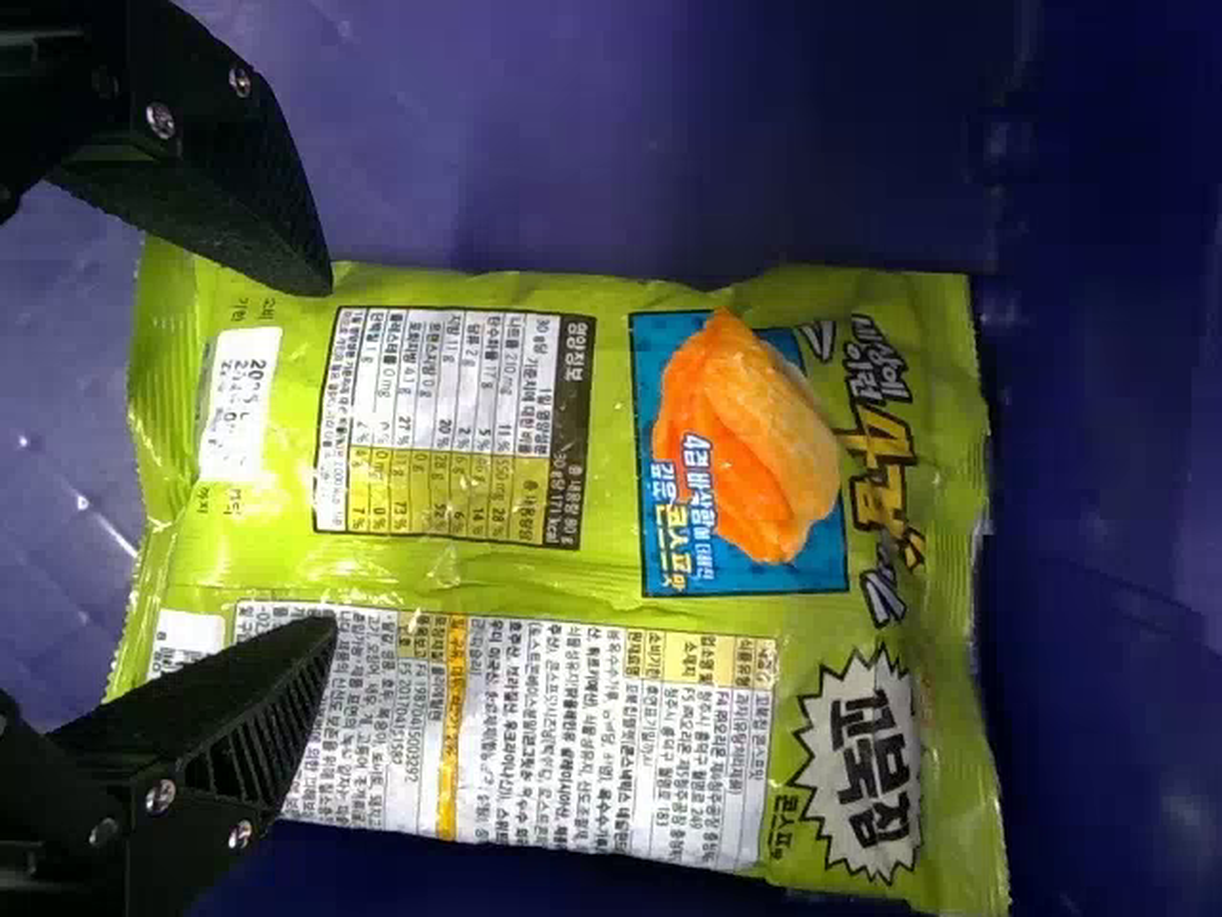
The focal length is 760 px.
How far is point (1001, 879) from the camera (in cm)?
18.2
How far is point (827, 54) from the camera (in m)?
0.214
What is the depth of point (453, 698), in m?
0.172
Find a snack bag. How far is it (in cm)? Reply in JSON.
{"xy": [611, 575], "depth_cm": 17.2}
